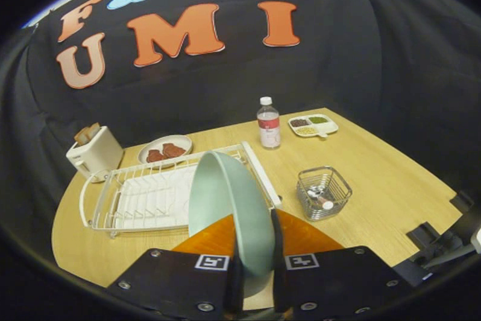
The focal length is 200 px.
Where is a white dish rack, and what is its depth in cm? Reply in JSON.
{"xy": [144, 197], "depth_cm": 45.8}
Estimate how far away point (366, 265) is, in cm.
5.9
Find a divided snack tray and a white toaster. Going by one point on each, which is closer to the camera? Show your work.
Divided snack tray: pixel (313, 125), depth ≈ 67.2 cm
White toaster: pixel (94, 153), depth ≈ 45.9 cm
Depths: 45.9 < 67.2
Closer to the camera: white toaster
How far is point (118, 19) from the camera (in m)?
0.46
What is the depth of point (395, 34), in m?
0.60
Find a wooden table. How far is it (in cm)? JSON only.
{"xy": [391, 184], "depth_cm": 40.7}
